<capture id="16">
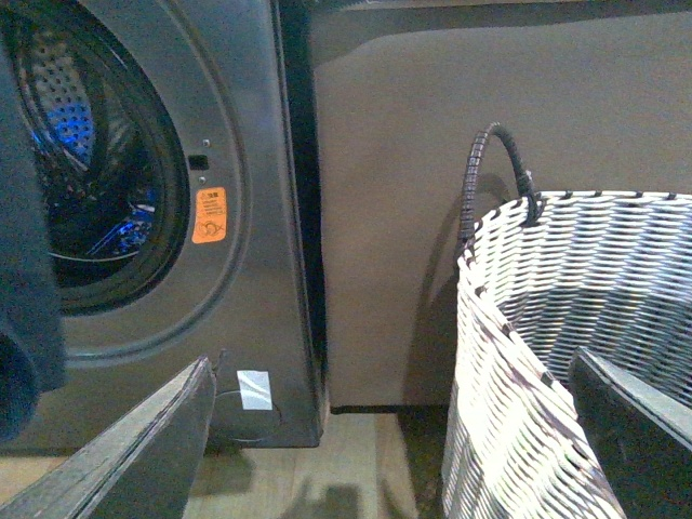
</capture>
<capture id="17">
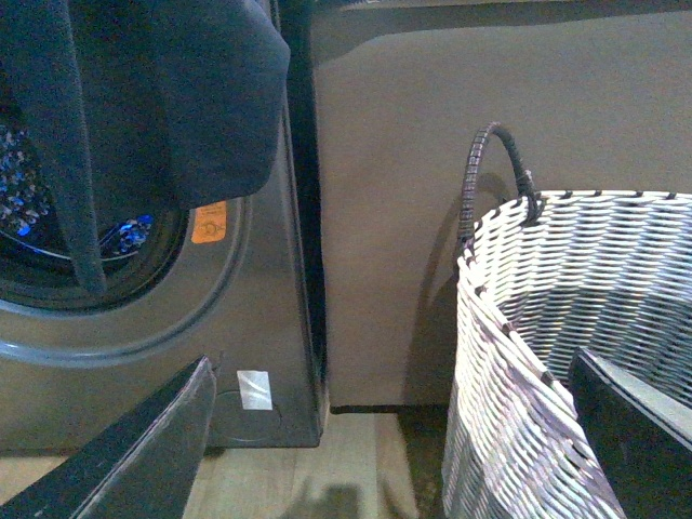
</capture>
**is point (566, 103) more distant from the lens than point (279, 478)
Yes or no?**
no

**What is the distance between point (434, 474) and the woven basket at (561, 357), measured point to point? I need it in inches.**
Looks like 9.9 inches.

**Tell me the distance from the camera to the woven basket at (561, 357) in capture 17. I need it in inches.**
Its depth is about 22.1 inches.

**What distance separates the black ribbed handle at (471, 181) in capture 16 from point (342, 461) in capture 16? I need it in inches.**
~19.8 inches

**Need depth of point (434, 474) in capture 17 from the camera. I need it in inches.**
It's roughly 24.8 inches from the lens.

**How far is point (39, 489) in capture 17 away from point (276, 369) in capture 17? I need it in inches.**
Looks like 20.5 inches.

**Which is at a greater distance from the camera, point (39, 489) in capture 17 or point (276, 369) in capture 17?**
That would be point (276, 369) in capture 17.

